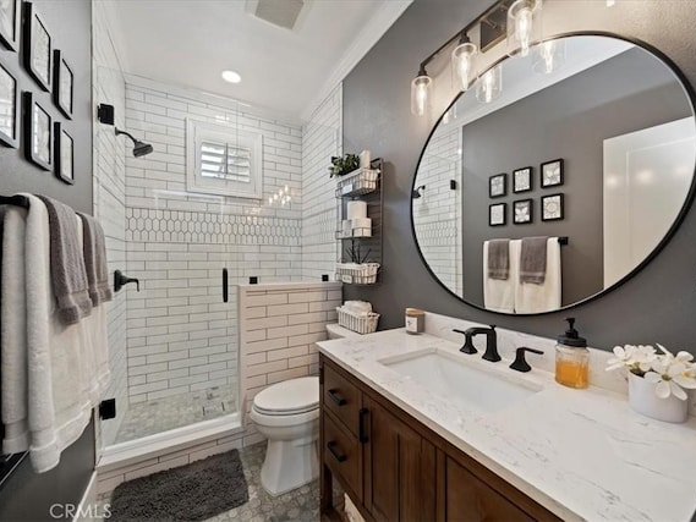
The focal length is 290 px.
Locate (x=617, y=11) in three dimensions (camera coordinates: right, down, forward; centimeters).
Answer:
(86, -80, 91)

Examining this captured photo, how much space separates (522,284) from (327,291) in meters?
1.43

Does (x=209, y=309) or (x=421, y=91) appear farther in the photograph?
(x=209, y=309)

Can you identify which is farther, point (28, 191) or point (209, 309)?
point (209, 309)

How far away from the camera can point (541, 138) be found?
110 centimetres

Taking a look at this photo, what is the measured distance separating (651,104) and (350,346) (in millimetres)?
1338

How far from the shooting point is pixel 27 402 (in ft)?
2.41

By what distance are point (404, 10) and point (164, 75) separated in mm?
2068

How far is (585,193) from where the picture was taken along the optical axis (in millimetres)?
980

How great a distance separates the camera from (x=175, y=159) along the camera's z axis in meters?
2.48

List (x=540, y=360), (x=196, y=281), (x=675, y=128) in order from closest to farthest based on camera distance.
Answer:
(x=675, y=128), (x=540, y=360), (x=196, y=281)

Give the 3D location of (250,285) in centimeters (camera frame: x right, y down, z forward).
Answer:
(-68, 17, 202)

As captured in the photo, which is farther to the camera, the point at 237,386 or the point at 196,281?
the point at 196,281

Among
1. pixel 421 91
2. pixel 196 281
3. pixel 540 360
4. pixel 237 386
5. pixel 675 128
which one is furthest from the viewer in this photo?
pixel 196 281

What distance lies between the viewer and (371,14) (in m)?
1.89

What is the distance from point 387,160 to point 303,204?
1177 millimetres

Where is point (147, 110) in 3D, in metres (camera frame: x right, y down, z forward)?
(-1.72, -1.29, 2.49)

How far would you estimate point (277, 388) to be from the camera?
6.11ft

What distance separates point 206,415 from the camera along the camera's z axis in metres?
2.14

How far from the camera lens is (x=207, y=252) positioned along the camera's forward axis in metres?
2.48

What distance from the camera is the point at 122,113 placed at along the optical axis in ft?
7.69

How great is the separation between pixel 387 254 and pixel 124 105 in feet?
8.18

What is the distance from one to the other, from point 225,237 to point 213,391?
1340mm
